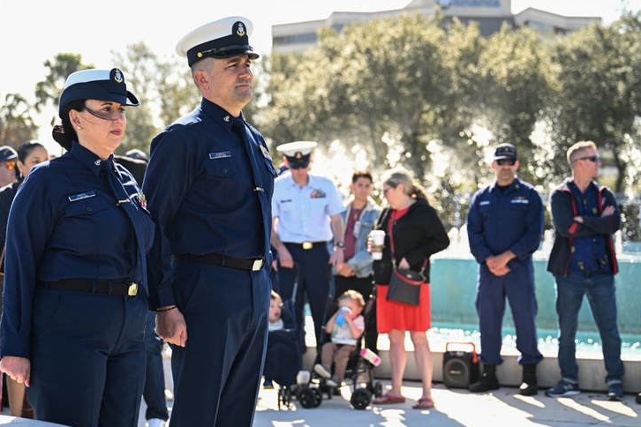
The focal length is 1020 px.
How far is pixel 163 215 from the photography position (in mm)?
4138

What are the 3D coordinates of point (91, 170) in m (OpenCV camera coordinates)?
(-0.88, -0.16, 3.88)

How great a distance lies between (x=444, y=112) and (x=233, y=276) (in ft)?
137

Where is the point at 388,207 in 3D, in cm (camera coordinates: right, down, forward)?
(61, -5, 906)

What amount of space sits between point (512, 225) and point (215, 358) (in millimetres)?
5582

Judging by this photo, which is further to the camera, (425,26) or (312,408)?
(425,26)

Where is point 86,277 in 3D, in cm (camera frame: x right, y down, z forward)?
(-86, 24, 375)

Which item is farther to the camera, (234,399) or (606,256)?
(606,256)

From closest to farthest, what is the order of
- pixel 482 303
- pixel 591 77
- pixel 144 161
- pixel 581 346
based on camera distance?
1. pixel 144 161
2. pixel 482 303
3. pixel 581 346
4. pixel 591 77

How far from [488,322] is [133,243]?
6011 mm

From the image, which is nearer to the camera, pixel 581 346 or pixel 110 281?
pixel 110 281

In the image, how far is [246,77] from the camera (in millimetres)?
4340

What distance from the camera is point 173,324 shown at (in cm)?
405

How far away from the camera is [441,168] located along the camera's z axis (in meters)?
46.5

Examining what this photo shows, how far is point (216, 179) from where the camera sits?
13.7ft

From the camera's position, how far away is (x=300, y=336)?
9.43m

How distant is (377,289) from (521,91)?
121ft

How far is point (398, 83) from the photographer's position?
45088 millimetres

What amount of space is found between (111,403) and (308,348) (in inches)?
247

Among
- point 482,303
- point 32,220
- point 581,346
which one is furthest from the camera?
point 581,346

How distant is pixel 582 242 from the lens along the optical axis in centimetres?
898

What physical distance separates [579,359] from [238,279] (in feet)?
18.8

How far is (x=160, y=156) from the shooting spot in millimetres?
4163
